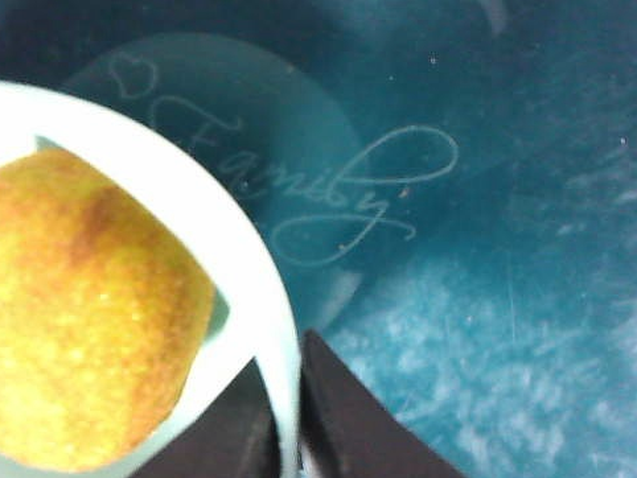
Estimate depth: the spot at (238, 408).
about 91 mm

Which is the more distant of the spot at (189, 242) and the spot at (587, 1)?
the spot at (587, 1)

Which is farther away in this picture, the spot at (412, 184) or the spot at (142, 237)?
the spot at (412, 184)

